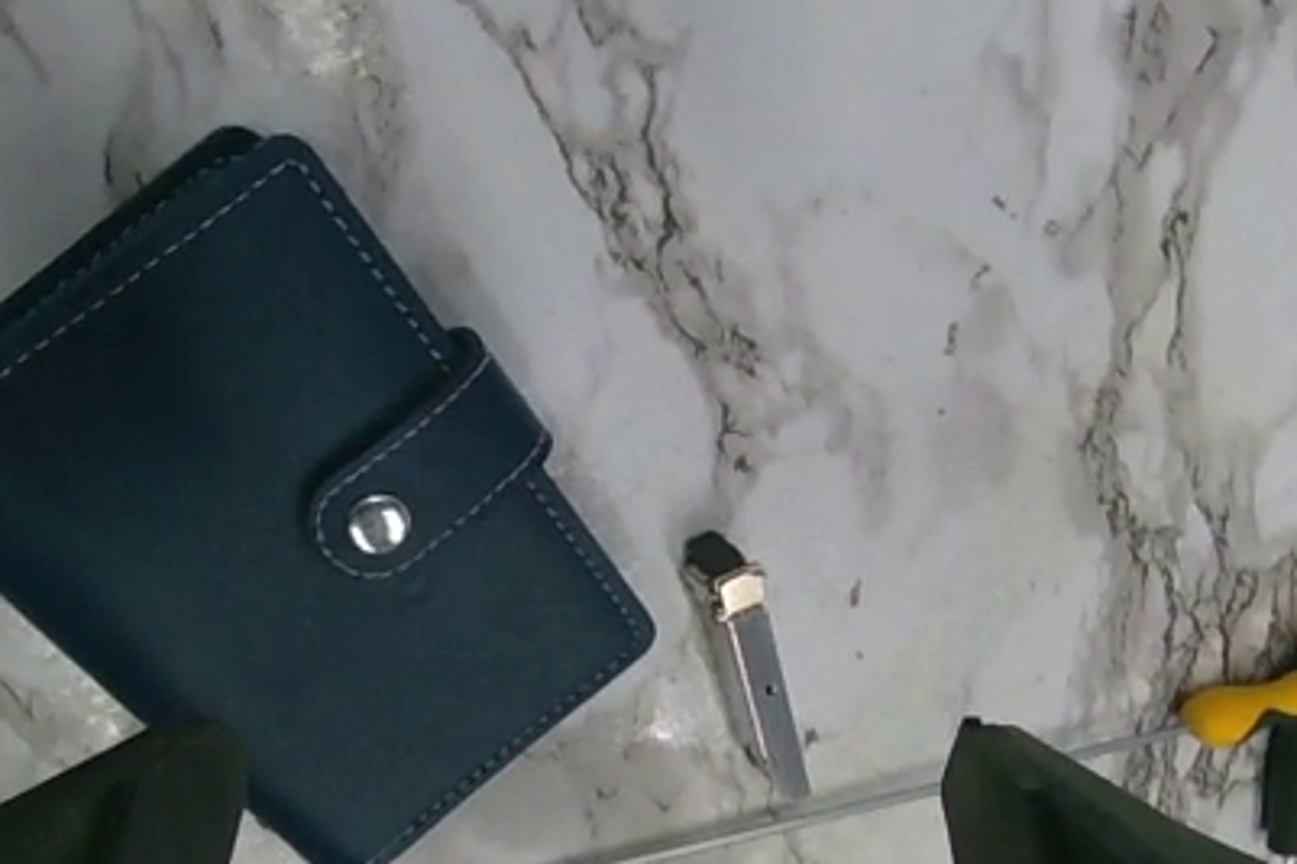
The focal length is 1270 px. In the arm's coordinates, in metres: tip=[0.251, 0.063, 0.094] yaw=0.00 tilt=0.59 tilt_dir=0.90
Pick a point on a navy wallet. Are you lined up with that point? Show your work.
Navy wallet: pixel (257, 487)
Where the gripper would land: (451, 556)
Gap right in the image ≈ -0.028 m
Gap up in the image ≈ 0.015 m
Image right, in the arm's axes = (cos(yaw), sin(yaw)) = (cos(0.00), sin(0.00)) = (1.000, 0.000)
Image up, in the arm's axes = (-sin(yaw), cos(yaw)) = (0.000, 1.000)
Move = gap right × image right + gap up × image up = -0.028 × (1.000, 0.000) + 0.015 × (0.000, 1.000) = (-0.028, 0.015) m
Target = tip + move = (0.251, 0.063) + (-0.028, 0.015) = (0.223, 0.078) m
Distance to move = √((-0.028)² + 0.015²) = 0.032 m
Lined up (within 0.02 m)? 0.032 ≥ 0.02, so no
